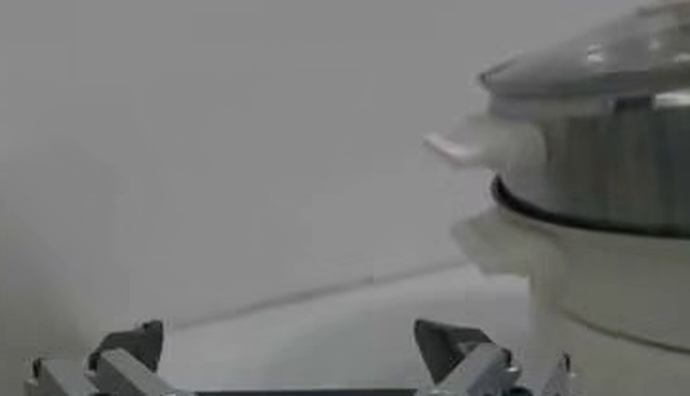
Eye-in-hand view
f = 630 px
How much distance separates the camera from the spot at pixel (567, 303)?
Somewhere near 35.0 cm.

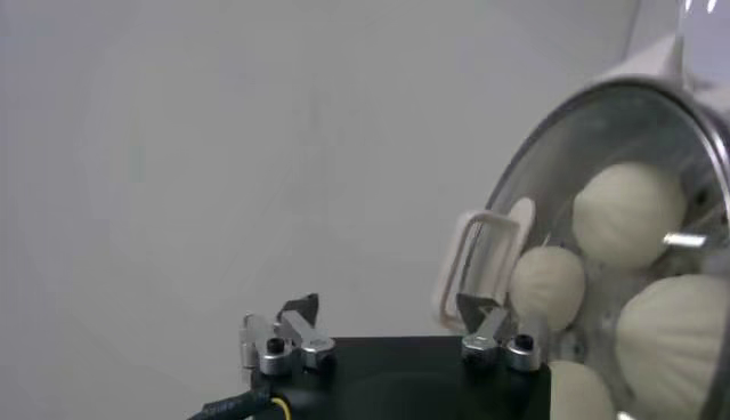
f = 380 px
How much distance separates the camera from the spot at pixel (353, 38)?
Somewhere near 58.7 cm.

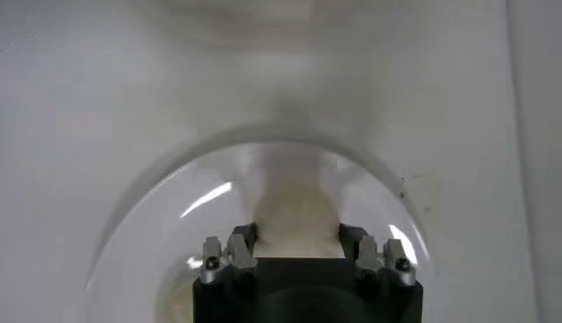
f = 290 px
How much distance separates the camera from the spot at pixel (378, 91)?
Somewhere near 32.8 cm.

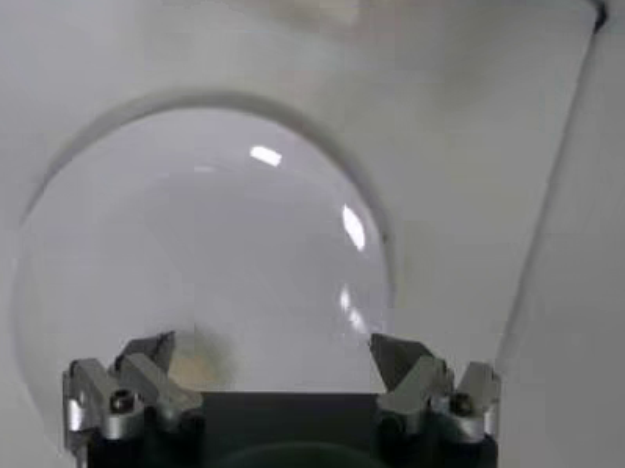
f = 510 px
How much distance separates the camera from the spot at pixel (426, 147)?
Somewhere near 48.8 cm.

